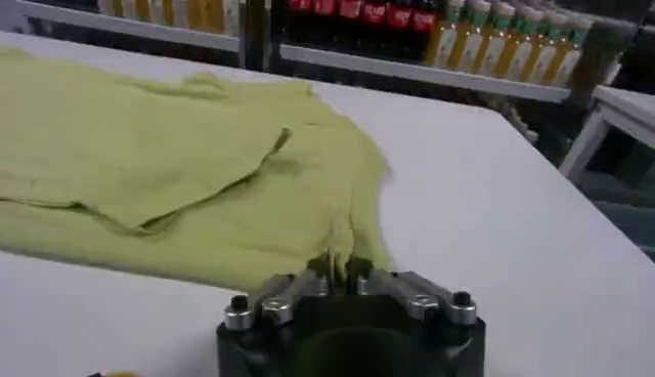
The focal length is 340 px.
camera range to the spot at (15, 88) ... 37 cm
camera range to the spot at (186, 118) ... 37 cm
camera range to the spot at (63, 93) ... 37 cm
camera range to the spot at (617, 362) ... 21 cm
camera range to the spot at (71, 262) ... 21 cm
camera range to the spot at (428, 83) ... 121 cm
